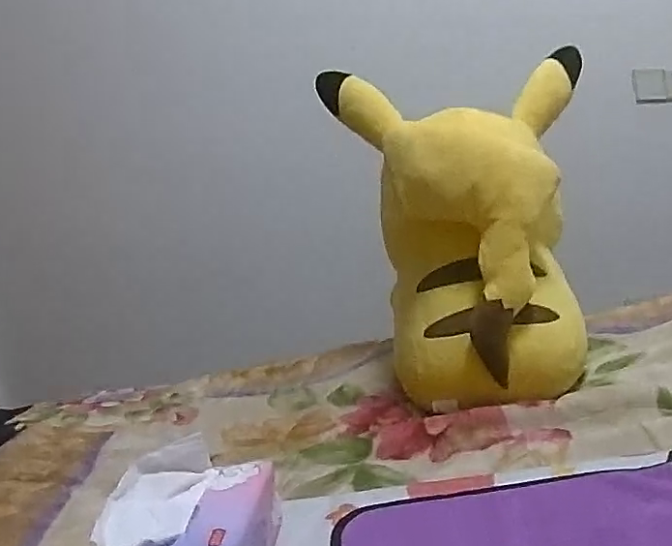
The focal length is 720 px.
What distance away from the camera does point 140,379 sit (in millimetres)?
1898

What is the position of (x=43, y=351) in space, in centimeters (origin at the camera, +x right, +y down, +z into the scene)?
(-82.5, 18.1, 190.9)

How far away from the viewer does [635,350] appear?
2.947 feet

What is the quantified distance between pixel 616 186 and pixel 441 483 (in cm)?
138.1

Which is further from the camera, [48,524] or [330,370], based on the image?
[330,370]

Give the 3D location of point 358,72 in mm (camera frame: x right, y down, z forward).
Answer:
(43, -505, 1756)

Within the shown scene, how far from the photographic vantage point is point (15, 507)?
688 mm

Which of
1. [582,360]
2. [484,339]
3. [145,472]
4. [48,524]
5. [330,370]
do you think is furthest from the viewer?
[330,370]

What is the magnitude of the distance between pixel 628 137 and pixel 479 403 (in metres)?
1.220

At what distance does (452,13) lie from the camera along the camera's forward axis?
1.721m

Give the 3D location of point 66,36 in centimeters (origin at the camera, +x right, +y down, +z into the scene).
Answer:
(-72.8, -66.6, 178.0)

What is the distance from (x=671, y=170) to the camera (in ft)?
5.682

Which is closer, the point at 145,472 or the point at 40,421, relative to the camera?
the point at 145,472

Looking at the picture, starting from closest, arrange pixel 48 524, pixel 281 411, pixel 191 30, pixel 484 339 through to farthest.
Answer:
pixel 48 524 → pixel 484 339 → pixel 281 411 → pixel 191 30

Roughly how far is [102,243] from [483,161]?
1.339 m

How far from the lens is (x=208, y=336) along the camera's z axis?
187.3 centimetres

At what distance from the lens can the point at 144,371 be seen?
1897 mm

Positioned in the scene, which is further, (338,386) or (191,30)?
(191,30)

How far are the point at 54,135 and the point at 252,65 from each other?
554 mm

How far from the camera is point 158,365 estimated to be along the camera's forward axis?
6.210 feet

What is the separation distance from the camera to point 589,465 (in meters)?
0.563

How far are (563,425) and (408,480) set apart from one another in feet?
0.582

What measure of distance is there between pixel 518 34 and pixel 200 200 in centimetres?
89.2
